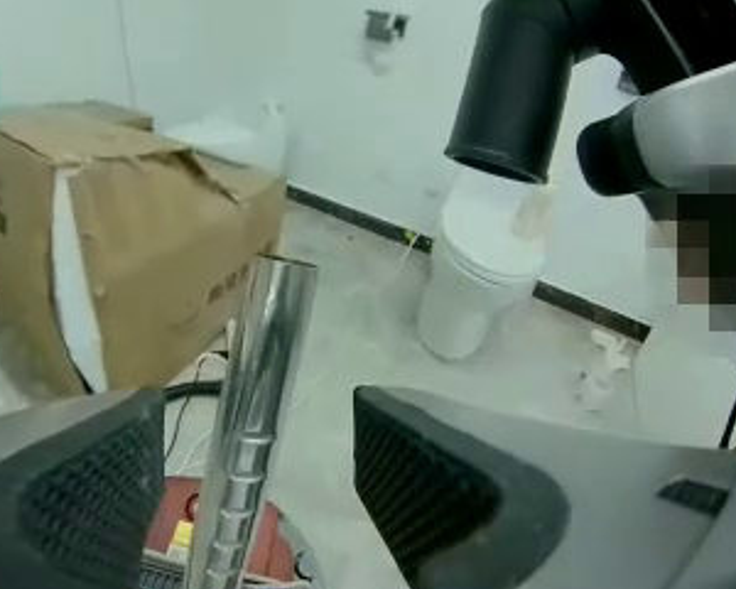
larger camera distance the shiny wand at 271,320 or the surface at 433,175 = The surface at 433,175.
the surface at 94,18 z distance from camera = 99.3 cm.
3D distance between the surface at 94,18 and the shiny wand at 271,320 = 181.5 cm.
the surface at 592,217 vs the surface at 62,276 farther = The surface at 592,217.
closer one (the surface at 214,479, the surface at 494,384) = The surface at 214,479.
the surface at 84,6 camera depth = 92.3 cm.
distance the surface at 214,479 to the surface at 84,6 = 183.0 cm.
